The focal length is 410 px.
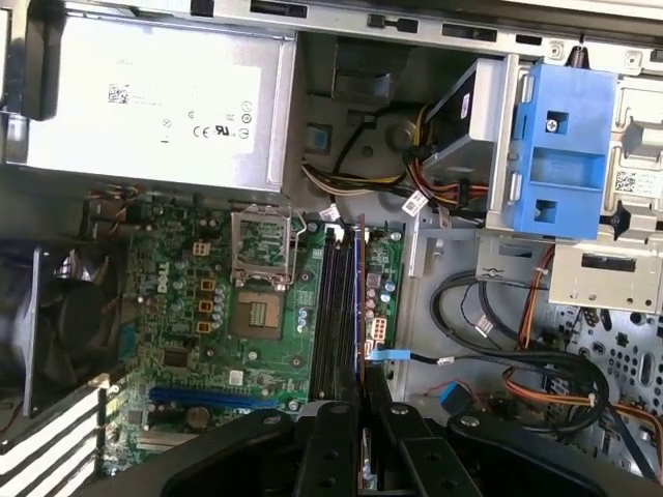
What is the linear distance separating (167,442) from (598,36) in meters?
0.411

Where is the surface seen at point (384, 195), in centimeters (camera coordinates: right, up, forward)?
(4.6, 5.2, 36.3)

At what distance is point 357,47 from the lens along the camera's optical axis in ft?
0.670

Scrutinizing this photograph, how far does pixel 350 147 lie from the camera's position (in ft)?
1.177

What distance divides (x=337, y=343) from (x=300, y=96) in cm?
20.2

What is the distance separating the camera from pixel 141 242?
13.81 inches

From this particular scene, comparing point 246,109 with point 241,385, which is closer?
point 246,109

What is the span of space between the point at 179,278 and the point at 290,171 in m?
0.166

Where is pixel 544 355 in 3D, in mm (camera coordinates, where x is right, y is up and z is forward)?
(171, -83, 328)

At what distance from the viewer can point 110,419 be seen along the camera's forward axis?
1.179 feet

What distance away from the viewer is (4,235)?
212 mm

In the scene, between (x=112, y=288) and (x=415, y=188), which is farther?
(x=415, y=188)

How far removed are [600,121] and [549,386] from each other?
0.862 ft

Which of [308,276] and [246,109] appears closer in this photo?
[246,109]

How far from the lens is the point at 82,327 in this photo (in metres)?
0.259

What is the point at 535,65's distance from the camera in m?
0.203

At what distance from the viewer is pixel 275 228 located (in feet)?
1.156

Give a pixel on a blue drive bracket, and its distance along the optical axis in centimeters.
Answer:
(565, 145), 19.9 centimeters

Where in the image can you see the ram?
(359, 312)
